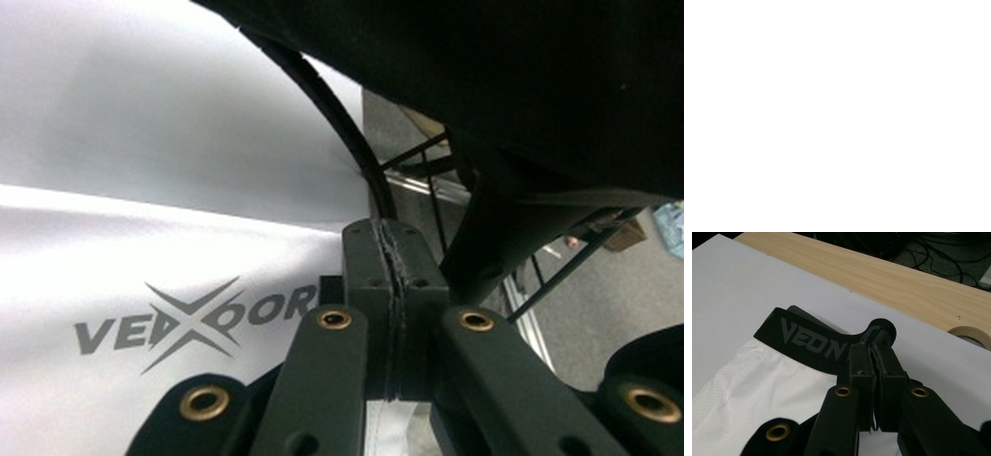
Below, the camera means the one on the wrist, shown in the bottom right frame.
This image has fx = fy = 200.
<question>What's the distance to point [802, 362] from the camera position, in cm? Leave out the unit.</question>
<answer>17.2</answer>
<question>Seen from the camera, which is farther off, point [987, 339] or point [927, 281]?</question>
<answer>point [927, 281]</answer>
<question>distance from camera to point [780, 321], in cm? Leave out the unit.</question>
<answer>18.5</answer>
